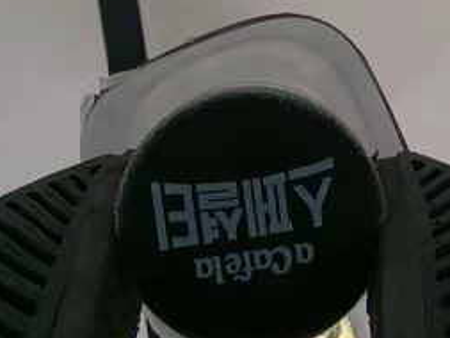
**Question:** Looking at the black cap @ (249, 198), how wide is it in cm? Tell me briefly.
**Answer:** About 3.6 cm, judging by the image.

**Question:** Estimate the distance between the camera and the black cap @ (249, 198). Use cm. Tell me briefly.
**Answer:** About 9.5 cm from the camera.

